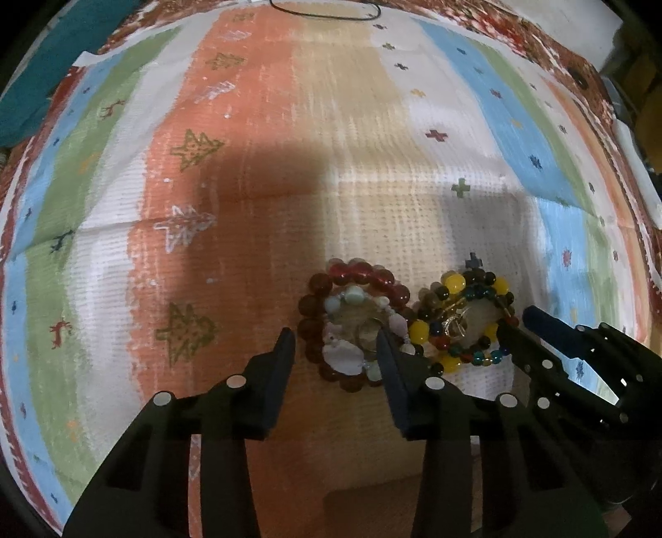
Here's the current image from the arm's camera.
Q1. The surface at column 344, row 485 nearer to the lens than the surface at column 440, row 175? Answer in JSON.
A1. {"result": true}

Q2. The surface at column 304, row 366 nearer to the lens than the surface at column 291, row 84? Answer in JSON.
A2. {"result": true}

Q3. I want to know how far the surface at column 360, row 103 is from the camera. I need it in centimetres. Answer in JSON.
A3. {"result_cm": 17.5}

Q4. depth of the surface at column 421, row 195
I need it in centimetres. Answer in JSON.
A4. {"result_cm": 16.0}

